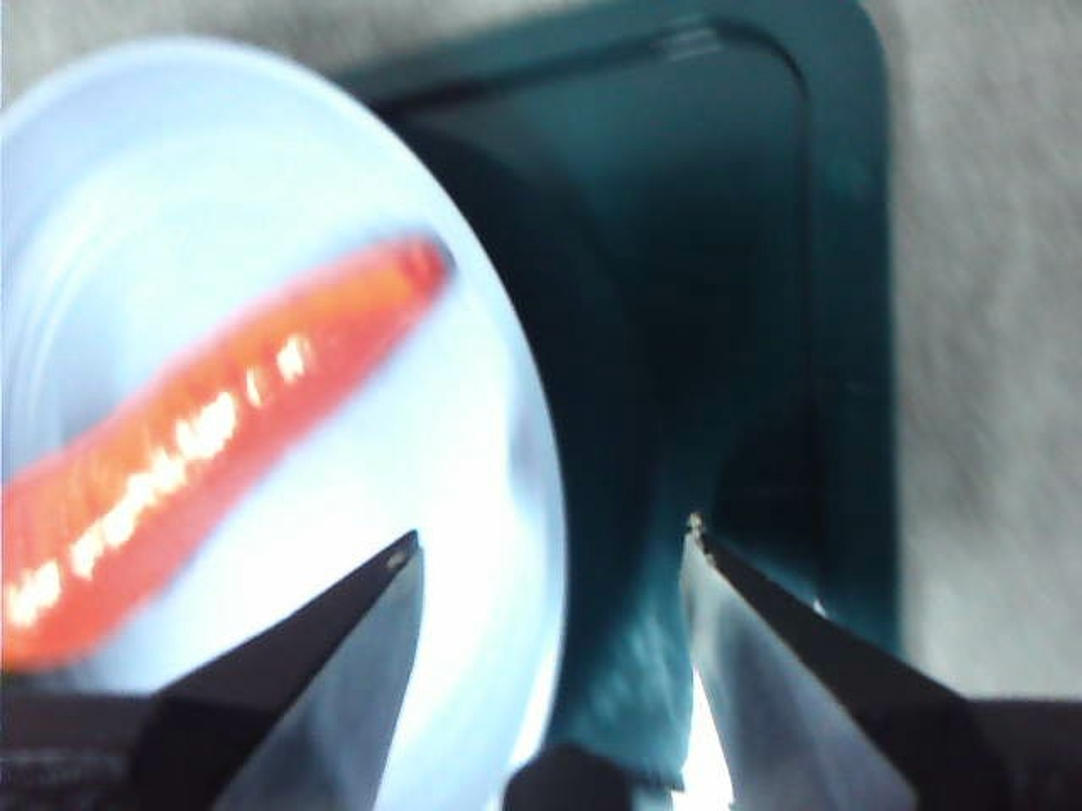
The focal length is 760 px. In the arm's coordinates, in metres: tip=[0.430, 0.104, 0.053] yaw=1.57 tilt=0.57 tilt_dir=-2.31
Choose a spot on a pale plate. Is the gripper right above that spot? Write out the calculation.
Pale plate: at (455, 408)
Where the gripper would land: (571, 580)
Gap right in the image ~ -0.035 m
Gap up in the image ~ 0.028 m
Image right, in the arm's axes = (cos(yaw), sin(yaw)) = (cos(1.57), sin(1.57)) = (0.001, 1.000)
Image up, in the arm's axes = (-sin(yaw), cos(yaw)) = (-1.000, 0.001)
Move = gap right * image right + gap up * image up = -0.035 * (0.001, 1.000) + 0.028 * (-1.000, 0.001) = (-0.028, -0.035) m
Goal = tip + move = (0.430, 0.104) + (-0.028, -0.035) = (0.402, 0.069) m
Distance to move = sqrt((-0.028)**2 + (-0.035)**2) = 0.045 m
Lined up (within 0.02 m)? 0.045 >= 0.02, so no
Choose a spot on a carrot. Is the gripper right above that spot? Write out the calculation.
Carrot: at (203, 492)
Where the gripper would land: (571, 580)
Gap right in the image ~ -0.086 m
Gap up in the image ~ 0.009 m
Image right, in the arm's axes = (cos(yaw), sin(yaw)) = (cos(1.57), sin(1.57)) = (0.001, 1.000)
Image up, in the arm's axes = (-sin(yaw), cos(yaw)) = (-1.000, 0.001)
Move = gap right * image right + gap up * image up = -0.086 * (0.001, 1.000) + 0.009 * (-1.000, 0.001) = (-0.009, -0.086) m
Goal = tip + move = (0.430, 0.104) + (-0.009, -0.086) = (0.421, 0.018) m
Distance to move = sqrt((-0.009)**2 + (-0.086)**2) = 0.086 m
Lined up (within 0.02 m)? 0.086 >= 0.02, so no
